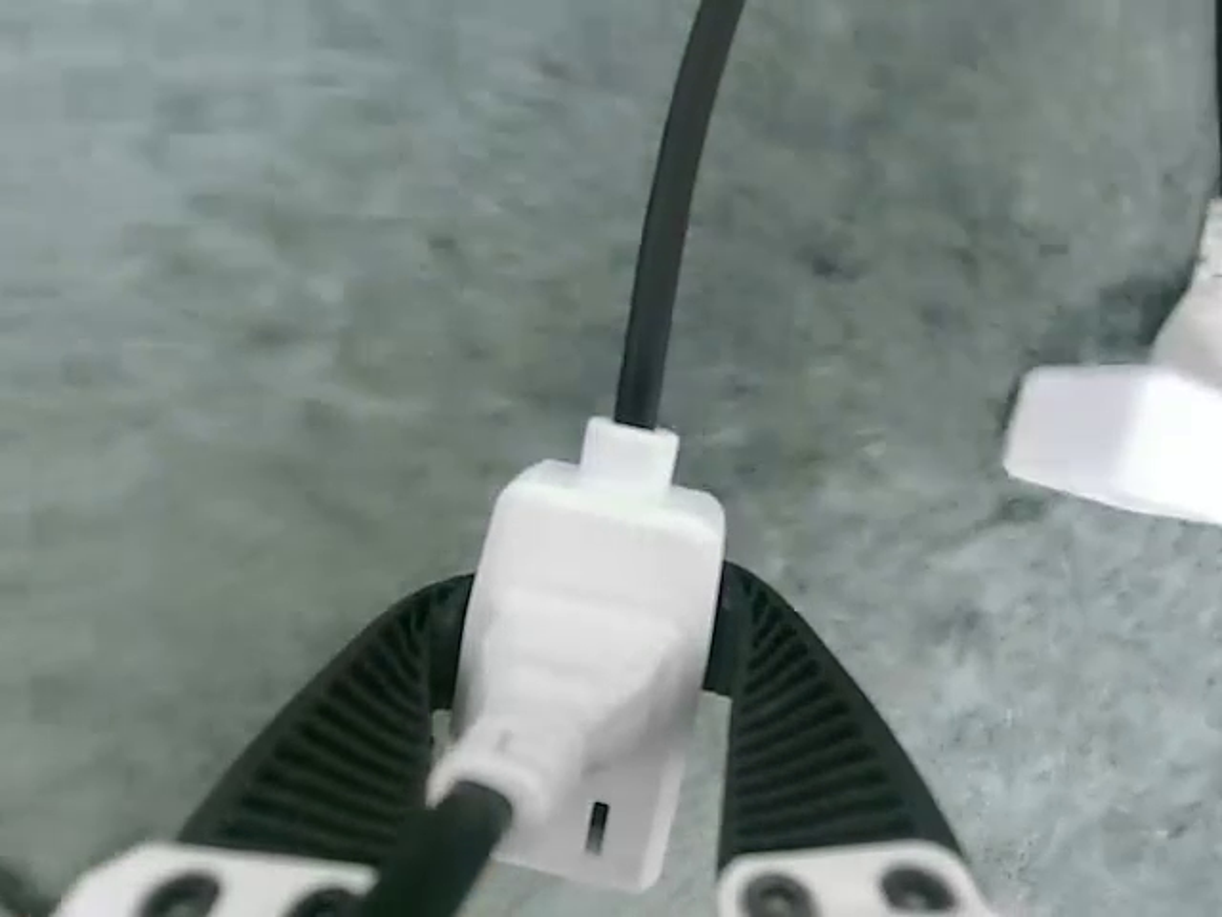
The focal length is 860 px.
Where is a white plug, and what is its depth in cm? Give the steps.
Position in the image: (592, 606)
Opposite edges: (466, 623), (701, 674)
Apparent size = √((701 − 466)² + (674 − 623)²) = 240 px
Physical size ≈ 3.2 cm
Distance from the camera = focal length × physical size / apparent size = 860 × 3.2 / 240 = 11.5 cm
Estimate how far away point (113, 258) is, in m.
0.14
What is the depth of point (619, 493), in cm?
11.6
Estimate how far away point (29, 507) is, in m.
0.15
